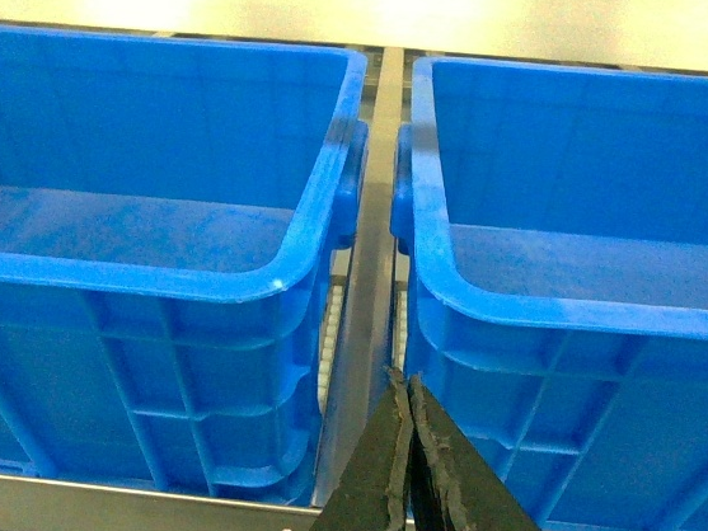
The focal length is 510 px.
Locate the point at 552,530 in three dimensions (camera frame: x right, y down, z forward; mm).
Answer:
(103, 138, 257)

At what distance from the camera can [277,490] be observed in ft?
0.872

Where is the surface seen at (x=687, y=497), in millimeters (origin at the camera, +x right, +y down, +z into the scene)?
(156, 109, 232)

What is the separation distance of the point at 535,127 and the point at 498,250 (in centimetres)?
11.8

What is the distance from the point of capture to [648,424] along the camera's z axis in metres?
0.202

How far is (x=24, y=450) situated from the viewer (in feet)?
0.816

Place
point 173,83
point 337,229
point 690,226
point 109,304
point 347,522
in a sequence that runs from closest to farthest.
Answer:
point 347,522 < point 109,304 < point 337,229 < point 173,83 < point 690,226

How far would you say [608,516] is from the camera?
252 millimetres

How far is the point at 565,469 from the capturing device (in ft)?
0.724

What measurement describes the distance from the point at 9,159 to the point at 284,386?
0.454 metres

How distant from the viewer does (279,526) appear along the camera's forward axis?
0.269 metres

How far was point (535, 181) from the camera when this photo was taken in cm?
48.6

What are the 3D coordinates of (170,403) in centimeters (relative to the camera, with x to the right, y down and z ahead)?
(-8.0, 6.0, 22.0)

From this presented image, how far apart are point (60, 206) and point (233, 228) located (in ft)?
0.596

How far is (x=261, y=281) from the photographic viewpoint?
17.7 cm

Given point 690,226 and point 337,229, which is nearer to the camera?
point 337,229

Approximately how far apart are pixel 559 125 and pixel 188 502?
41.5 centimetres

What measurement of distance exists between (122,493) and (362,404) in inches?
5.77

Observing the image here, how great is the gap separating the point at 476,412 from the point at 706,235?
43.3 cm

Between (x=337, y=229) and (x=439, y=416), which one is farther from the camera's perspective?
(x=337, y=229)

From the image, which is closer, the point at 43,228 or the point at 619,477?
the point at 619,477

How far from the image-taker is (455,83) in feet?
1.443

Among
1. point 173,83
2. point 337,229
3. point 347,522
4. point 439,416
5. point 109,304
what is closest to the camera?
point 347,522
